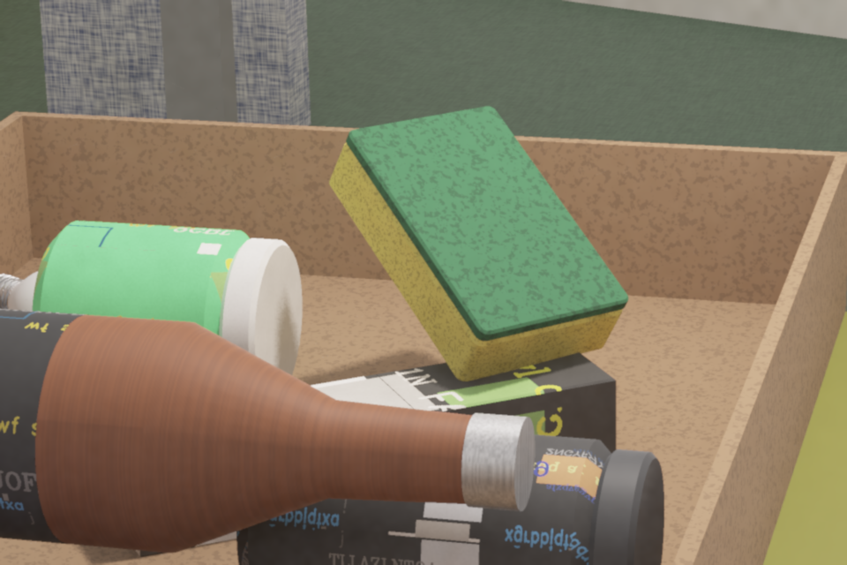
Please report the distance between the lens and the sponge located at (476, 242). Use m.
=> About 1.046 m.
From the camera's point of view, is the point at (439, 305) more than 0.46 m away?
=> Yes.
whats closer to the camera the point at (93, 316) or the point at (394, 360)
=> The point at (93, 316).
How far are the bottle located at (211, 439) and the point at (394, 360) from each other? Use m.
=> About 0.323 m.
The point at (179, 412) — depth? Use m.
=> About 0.844 m.
